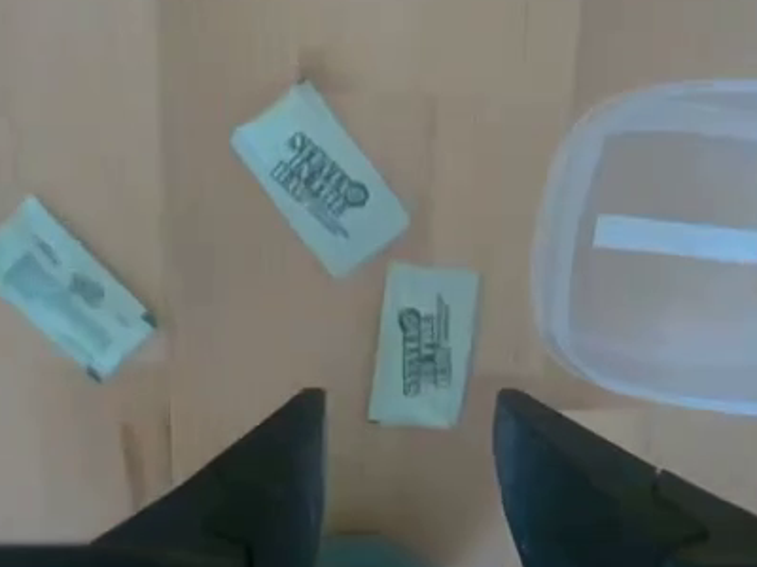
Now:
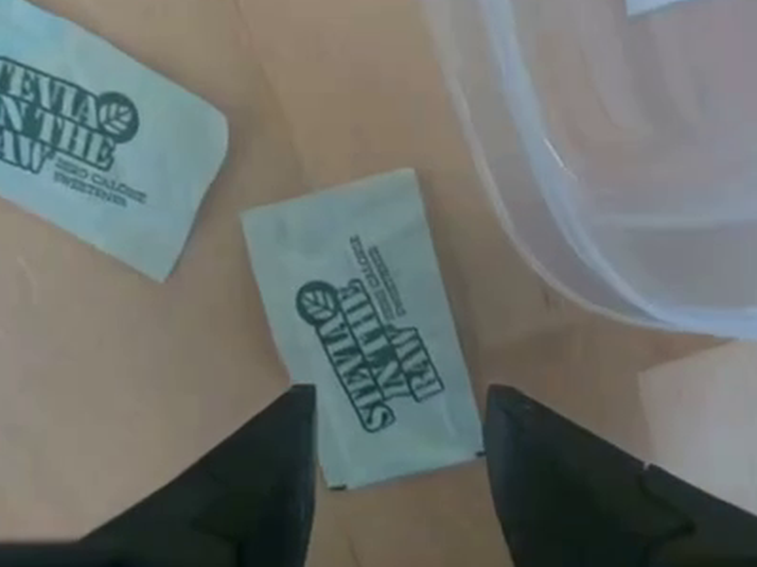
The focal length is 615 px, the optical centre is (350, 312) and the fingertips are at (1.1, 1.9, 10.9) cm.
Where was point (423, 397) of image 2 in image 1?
[439, 386]
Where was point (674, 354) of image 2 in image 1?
[586, 405]
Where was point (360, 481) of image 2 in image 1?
[388, 421]
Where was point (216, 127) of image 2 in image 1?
[400, 218]
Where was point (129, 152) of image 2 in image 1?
[352, 212]
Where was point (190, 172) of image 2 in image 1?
[377, 234]
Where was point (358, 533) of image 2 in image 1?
[373, 452]
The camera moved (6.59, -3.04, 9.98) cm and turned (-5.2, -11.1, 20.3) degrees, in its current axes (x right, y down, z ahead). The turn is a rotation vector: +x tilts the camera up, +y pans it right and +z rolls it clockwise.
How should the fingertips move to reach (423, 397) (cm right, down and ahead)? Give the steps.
Match in image 1: (439, 386)
Lens distortion: small
Corrected for the turn = (439, 386) rotated by (5.2, 11.1, -20.3) degrees = (574, 275)
Parallax in x = 574 − 423 = 151 px
Pixels from centre = 574 − 350 = 224 px
Depth = (focal length × move right − pixels from centre × move ahead) / parallax = (615 × 6.59 − 224 × 9.98) / 151 = (4052.85 − 2235.52) / 151 = 1817.33 / 151 = 12.0 cm
Right of the camera = (x − centre x) × depth / focal length = (423 − 350) × 12.0 / 615 = 1.4 cm
Down from the camera = (y − centre y) × depth / focal length = (397 − 312) × 12.0 / 615 = 1.7 cm
Offset = (right, down, depth) − fingertips = (1.4, 1.7, 12.0) − (1.1, 1.9, 10.9) = (0.3, -0.2, 1.1) cm
Between the fingers? maybe
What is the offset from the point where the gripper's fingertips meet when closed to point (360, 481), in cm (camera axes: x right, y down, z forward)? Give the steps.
Match in image 1: (388, 421)
Lens distortion: small
Corrected for the turn = (388, 421) rotated by (5.2, 11.1, -20.3) degrees = (534, 326)
Parallax in x = 534 − 360 = 174 px
Pixels from centre = 534 − 350 = 184 px
Depth = (focal length × move right − pixels from centre × move ahead) / parallax = (615 × 6.59 − 184 × 9.98) / 174 = (4052.85 − 1836.32) / 174 = 2216.53 / 174 = 12.7 cm
Right of the camera = (x − centre x) × depth / focal length = (360 − 350) × 12.7 / 615 = 0.2 cm
Down from the camera = (y − centre y) × depth / focal length = (481 − 312) × 12.7 / 615 = 3.5 cm
Offset = (right, down, depth) − fingertips = (0.2, 3.5, 12.7) − (1.1, 1.9, 10.9) = (-0.9, 1.6, 1.8) cm
Between the fingers? no
